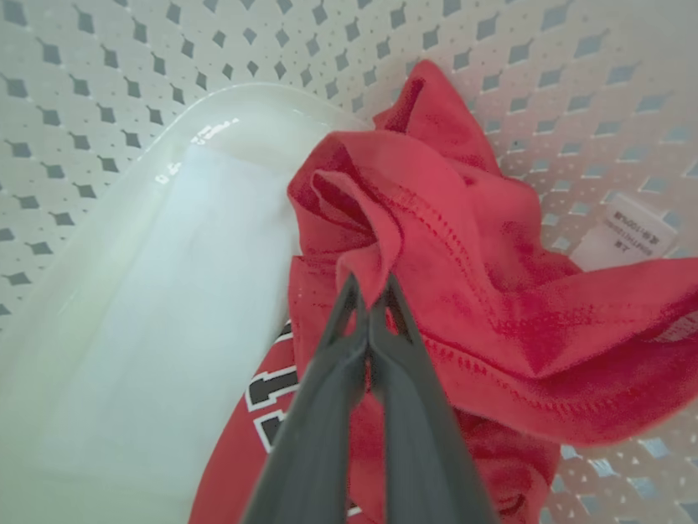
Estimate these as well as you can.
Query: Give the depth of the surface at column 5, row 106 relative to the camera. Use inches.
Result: approximately 4.8 inches
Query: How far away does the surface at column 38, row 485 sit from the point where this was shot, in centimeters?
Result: approximately 13.9 centimeters
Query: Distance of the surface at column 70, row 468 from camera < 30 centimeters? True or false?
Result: true
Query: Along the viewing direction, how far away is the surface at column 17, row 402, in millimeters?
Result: approximately 144 millimeters
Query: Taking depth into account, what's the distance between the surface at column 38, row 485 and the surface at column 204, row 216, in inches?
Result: approximately 4.4 inches
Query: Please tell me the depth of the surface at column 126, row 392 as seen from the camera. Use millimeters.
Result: approximately 153 millimeters
